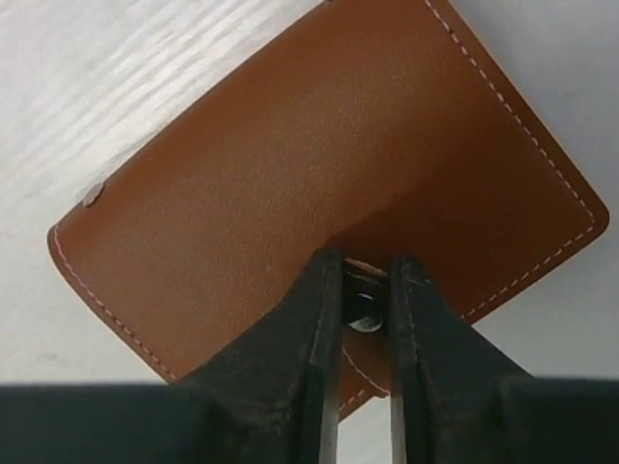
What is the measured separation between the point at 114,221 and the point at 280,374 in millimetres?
84

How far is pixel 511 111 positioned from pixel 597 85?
0.03 meters

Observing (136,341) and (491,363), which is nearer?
(491,363)

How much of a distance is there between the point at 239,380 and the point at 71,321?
120mm

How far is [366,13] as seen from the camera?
0.13 metres

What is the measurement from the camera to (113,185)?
154mm

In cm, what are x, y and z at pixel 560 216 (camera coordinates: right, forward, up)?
(5.4, 14.1, 0.3)

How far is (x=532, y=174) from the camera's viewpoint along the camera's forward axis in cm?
13.8

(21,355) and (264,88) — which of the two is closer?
(264,88)

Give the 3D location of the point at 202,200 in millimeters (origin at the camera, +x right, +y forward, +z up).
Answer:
(-23, 150, 7)

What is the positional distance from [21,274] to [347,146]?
0.10m

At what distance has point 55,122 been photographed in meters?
0.17

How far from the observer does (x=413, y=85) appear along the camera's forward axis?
0.447 feet

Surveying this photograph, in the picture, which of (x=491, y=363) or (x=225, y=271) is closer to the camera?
(x=491, y=363)

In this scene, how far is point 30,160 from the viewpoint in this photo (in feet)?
0.57

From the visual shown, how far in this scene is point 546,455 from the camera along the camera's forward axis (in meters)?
0.03

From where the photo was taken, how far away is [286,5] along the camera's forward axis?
0.15 m
